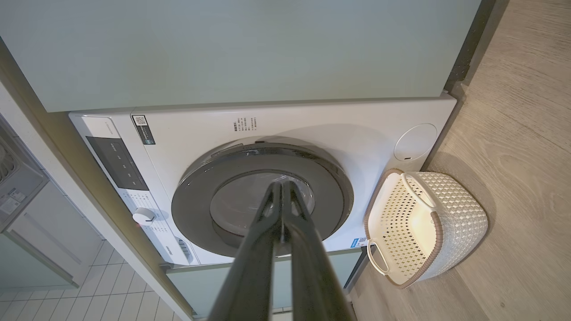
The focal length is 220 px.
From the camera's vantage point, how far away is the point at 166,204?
21.53 inches

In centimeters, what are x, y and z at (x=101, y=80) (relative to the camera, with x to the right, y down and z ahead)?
(-30.0, -13.4, 34.5)

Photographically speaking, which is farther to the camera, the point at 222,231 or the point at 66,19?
the point at 222,231

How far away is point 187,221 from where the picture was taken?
574mm

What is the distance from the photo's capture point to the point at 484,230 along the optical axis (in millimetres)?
443

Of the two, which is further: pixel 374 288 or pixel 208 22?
pixel 374 288

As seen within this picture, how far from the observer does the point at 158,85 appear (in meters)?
0.37

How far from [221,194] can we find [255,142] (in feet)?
0.59

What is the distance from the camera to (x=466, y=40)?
407mm

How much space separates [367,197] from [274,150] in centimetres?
36.8

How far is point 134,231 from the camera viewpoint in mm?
660

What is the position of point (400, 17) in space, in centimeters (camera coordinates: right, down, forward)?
(20.0, -24.6, 35.9)

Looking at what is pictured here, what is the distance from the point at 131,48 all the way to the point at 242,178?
318 millimetres

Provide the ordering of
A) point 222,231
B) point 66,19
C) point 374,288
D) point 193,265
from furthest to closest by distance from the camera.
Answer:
point 374,288, point 193,265, point 222,231, point 66,19

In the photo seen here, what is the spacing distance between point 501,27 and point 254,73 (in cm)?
50.3

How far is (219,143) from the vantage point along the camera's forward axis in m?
0.46

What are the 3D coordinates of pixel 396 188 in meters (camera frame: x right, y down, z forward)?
(0.322, 0.080, 0.616)

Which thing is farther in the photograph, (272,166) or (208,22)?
(272,166)

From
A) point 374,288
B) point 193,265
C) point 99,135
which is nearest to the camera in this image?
point 99,135

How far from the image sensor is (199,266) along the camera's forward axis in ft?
2.63

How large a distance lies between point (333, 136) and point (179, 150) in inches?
13.15

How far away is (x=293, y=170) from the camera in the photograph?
1.606 ft

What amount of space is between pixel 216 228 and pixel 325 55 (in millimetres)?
538
